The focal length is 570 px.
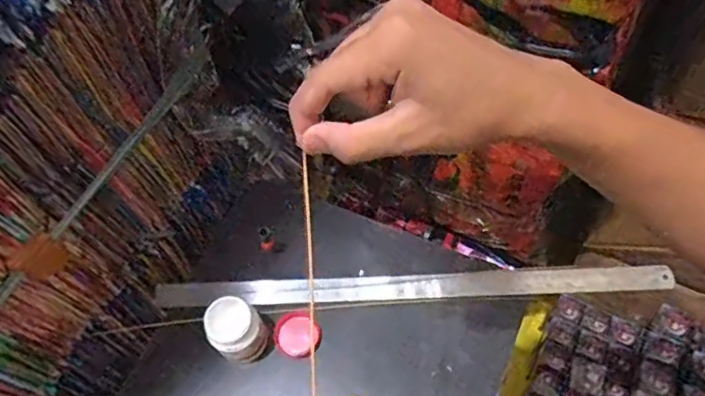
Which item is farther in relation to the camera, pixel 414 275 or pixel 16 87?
pixel 414 275

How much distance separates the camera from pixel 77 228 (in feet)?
2.163

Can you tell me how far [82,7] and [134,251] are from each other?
0.336 meters

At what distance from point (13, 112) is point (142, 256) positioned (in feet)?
0.992

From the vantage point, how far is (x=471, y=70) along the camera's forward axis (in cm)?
28.9

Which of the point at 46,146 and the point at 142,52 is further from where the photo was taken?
the point at 142,52

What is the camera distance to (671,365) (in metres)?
1.073

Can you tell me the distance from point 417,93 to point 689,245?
0.645ft

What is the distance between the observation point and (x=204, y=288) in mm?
707

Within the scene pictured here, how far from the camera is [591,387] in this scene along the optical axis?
44.57 inches

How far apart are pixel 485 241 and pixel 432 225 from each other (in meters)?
0.110

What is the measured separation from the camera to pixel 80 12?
540 mm

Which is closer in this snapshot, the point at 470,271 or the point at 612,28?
the point at 612,28

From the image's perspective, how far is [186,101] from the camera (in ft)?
2.493

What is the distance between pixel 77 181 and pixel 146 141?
0.106 metres

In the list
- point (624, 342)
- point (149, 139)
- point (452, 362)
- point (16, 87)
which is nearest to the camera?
point (16, 87)

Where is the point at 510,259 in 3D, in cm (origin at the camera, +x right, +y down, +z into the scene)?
(29.9, 11.7, 107.3)

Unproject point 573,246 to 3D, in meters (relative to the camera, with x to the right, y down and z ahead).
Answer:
(0.392, 0.087, 1.011)

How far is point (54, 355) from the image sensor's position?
2.284ft

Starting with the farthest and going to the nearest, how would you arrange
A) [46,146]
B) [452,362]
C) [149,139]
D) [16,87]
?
[149,139]
[452,362]
[46,146]
[16,87]

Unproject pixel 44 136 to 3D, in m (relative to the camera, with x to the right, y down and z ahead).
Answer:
(-0.305, -0.061, 0.563)

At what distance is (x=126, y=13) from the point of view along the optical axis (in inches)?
23.86

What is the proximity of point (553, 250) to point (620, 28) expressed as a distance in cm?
56.4
